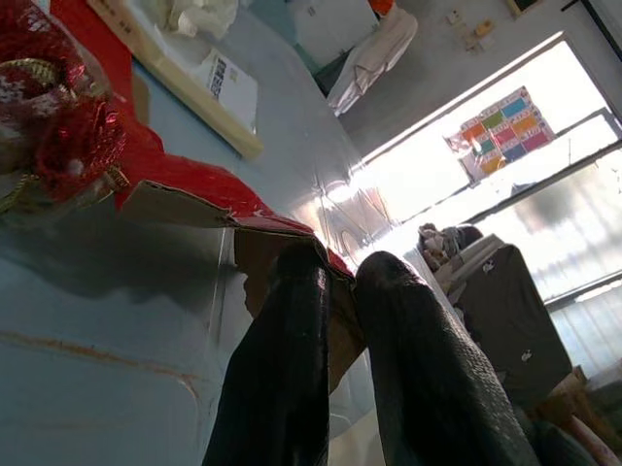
What is the distance between the camera and the point at [298, 159], in cm? A rough figure will do. Tell me briefly.
Answer:
About 40 cm.
How far does the camera sit from the point at [195, 147], in cm? A rough figure will do. Answer in a sentence.
Answer:
It's about 23 cm away.
farther from camera: the point at [323, 259] or the point at [311, 161]? Answer in a sentence.
Answer:
The point at [311, 161] is deeper.
Work out whether the point at [115, 183] or the point at [308, 157] is the more distant one. Answer in a sentence.
Answer:
The point at [308, 157] is farther.
What's the distance from my viewpoint to the point at [113, 186], in cm? A rough figure will do. Answer in a sentence.
Answer:
It's 11 cm away.
dist the point at [298, 159] to the point at [311, 161], in cm? A rough figure will do. Tell me briefly.
Answer:
Roughly 4 cm in a straight line.
